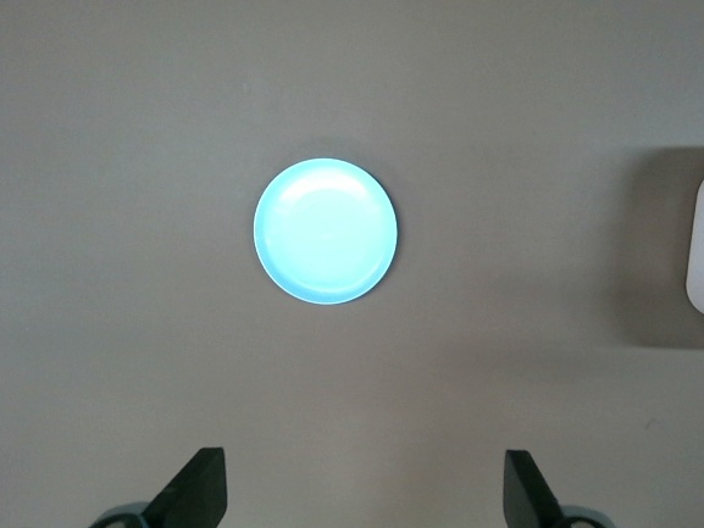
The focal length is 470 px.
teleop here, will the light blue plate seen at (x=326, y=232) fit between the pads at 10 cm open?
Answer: No
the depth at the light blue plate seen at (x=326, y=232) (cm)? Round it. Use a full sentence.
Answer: Relative to the camera, the light blue plate seen at (x=326, y=232) sits at a depth of 62 cm.
